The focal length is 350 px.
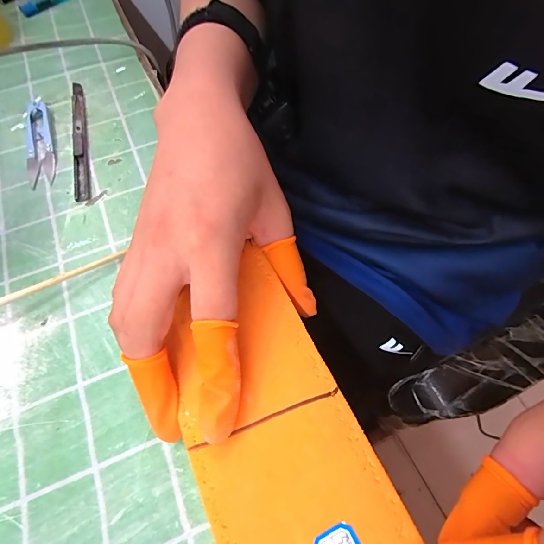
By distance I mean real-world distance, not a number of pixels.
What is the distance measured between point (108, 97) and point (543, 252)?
15.71 inches

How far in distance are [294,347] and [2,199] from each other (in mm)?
270

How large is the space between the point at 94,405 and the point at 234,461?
9.5 centimetres

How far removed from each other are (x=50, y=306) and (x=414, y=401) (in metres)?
0.263

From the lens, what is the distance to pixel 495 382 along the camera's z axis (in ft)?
0.794

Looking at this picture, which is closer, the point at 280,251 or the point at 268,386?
the point at 268,386

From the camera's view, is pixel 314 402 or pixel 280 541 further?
pixel 314 402

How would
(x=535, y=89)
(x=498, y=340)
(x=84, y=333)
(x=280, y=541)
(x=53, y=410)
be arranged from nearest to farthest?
(x=280, y=541), (x=535, y=89), (x=53, y=410), (x=84, y=333), (x=498, y=340)

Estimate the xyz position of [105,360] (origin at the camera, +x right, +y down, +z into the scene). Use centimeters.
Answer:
(-10.4, 5.6, 21.1)

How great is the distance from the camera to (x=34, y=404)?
0.646 ft

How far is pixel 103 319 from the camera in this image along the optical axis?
22.6 cm

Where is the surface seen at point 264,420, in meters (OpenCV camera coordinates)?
(-0.004, 0.074, 0.169)

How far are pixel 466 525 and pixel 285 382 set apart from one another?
0.094 meters

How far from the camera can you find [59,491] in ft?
0.577

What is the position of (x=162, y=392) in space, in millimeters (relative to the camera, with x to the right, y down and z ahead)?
(-54, 60, 167)

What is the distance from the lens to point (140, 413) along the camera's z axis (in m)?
0.196

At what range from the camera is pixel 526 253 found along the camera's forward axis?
0.260 meters

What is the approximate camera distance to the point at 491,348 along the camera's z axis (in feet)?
0.827

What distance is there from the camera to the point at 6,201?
0.908 feet

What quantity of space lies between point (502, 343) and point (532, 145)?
13.5 cm

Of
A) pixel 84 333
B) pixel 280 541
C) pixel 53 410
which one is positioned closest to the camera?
pixel 280 541

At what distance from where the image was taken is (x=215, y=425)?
0.155 metres
